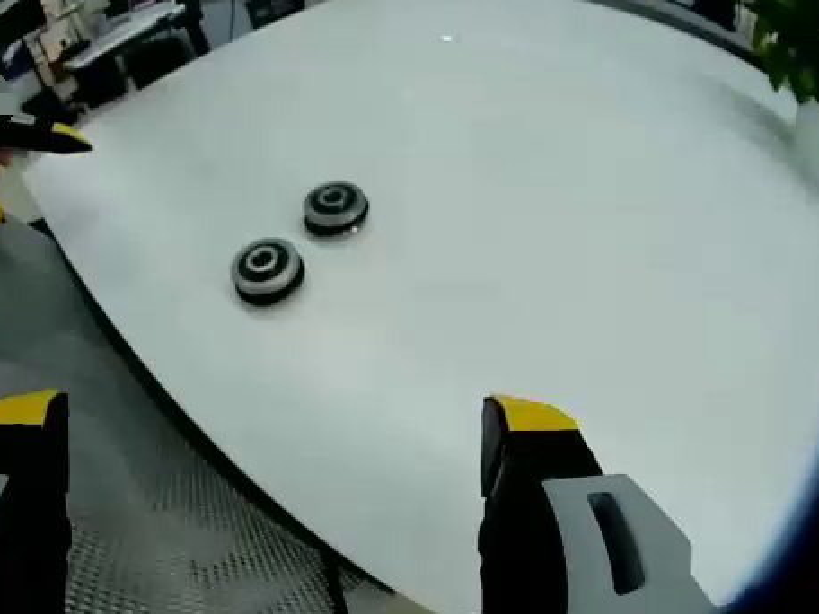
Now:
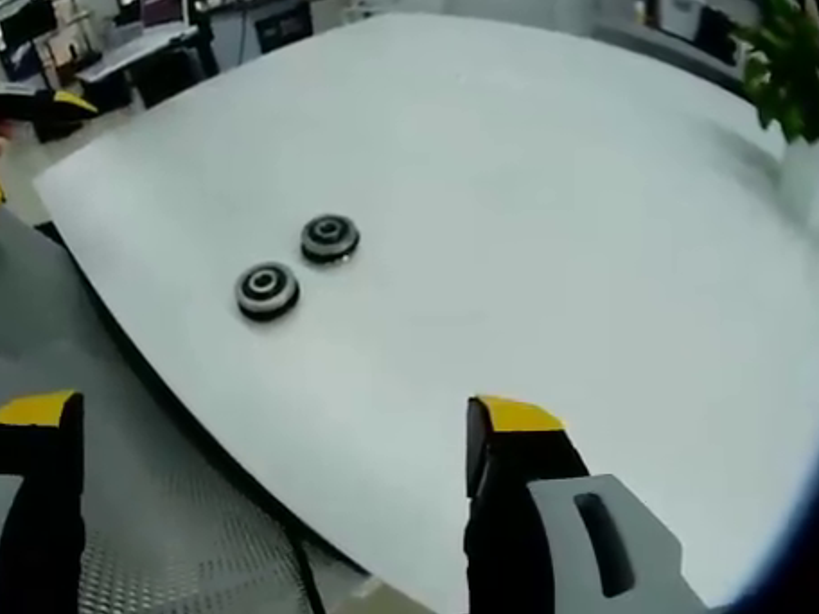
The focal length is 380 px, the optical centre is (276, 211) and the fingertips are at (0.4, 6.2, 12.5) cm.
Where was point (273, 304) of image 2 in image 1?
[275, 285]
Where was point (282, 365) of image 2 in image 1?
[285, 352]
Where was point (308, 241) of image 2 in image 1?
[311, 212]
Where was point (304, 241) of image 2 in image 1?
[307, 212]
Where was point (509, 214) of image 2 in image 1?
[522, 187]
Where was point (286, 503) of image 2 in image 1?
[286, 507]
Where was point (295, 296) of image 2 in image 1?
[299, 274]
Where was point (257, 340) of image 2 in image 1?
[258, 326]
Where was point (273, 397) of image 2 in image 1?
[275, 389]
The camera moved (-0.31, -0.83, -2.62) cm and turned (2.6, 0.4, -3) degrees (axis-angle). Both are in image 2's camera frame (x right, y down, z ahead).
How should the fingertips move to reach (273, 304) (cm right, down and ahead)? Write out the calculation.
Same point in image 1: (275, 285)
Lens distortion: small
Corrected for the turn = (275, 285) rotated by (-2.6, -0.4, 3) degrees = (268, 303)
Disparity in x = 268 − 273 = -5 px, too small to triangulate
Depth ≈ 23.9 cm
Right of the camera ≈ -0.1 cm
Down from the camera ≈ 6.0 cm
Offset = (right, down, depth) − fingertips = (-0.1, 6.0, 23.9) − (0.4, 6.2, 12.5) = (-0.5, -0.2, 11.4) cm
Between the fingers? no
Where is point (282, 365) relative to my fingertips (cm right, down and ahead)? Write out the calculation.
Same point in image 1: (285, 352)
Lens distortion: small
Corrected for the turn = (285, 352) rotated by (-2.6, -0.4, 3) degrees = (275, 372)
Disparity in x = 275 − 282 = -7 px, too small to triangulate
Depth ≈ 21.9 cm
Right of the camera ≈ 0.4 cm
Down from the camera ≈ 9.4 cm
Offset = (right, down, depth) − fingertips = (0.4, 9.4, 21.9) − (0.4, 6.2, 12.5) = (0.0, 3.2, 9.4) cm
Between the fingers? no
